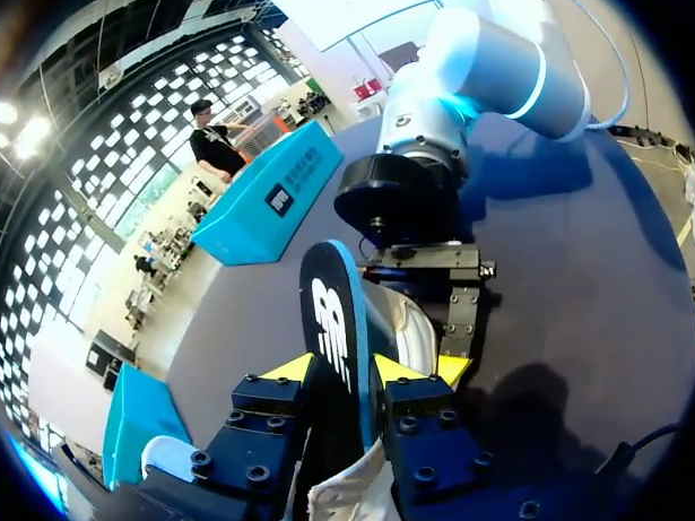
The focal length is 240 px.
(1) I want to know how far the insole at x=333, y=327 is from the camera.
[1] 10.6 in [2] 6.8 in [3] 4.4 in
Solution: [3] 4.4 in
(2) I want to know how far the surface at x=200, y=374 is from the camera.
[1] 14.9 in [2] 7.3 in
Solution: [1] 14.9 in
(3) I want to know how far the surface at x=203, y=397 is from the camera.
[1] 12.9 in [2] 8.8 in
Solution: [1] 12.9 in
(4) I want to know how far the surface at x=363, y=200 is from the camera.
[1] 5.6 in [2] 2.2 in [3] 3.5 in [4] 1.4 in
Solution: [1] 5.6 in
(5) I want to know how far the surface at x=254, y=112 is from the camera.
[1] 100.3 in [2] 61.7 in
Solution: [1] 100.3 in
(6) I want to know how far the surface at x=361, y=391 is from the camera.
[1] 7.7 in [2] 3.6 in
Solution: [2] 3.6 in
